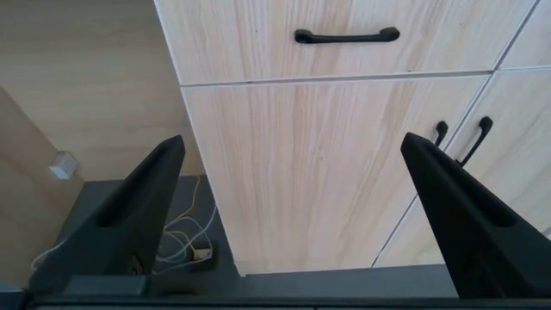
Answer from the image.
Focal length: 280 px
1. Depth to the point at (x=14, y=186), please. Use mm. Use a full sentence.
The point at (x=14, y=186) is at a depth of 931 millimetres.
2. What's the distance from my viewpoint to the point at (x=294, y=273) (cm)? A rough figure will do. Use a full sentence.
The point at (x=294, y=273) has a depth from the camera of 100 centimetres.
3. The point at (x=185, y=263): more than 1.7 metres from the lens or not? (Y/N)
N
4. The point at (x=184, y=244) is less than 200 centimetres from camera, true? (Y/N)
Y
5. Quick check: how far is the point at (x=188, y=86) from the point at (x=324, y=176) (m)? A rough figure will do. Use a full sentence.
Measured point to point, the point at (x=188, y=86) and the point at (x=324, y=176) are 0.31 metres apart.
